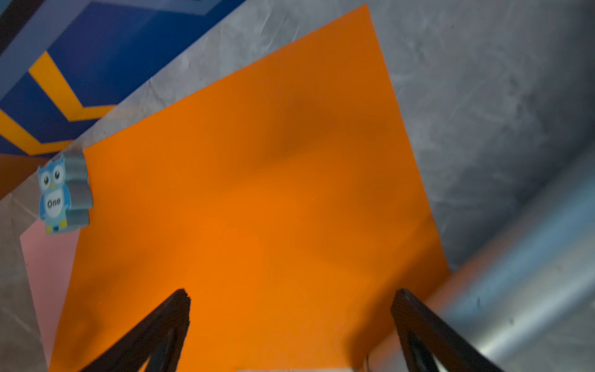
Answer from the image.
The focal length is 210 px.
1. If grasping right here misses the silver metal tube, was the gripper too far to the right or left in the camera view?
Left.
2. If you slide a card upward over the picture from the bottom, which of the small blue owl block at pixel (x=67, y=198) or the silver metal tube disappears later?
The small blue owl block.
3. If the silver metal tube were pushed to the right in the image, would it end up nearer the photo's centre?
No.
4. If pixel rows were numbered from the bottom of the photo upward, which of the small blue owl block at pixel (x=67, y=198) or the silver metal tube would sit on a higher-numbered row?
The small blue owl block.
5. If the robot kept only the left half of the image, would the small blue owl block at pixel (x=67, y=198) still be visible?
Yes.
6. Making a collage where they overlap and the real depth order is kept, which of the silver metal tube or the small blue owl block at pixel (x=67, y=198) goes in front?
The silver metal tube.
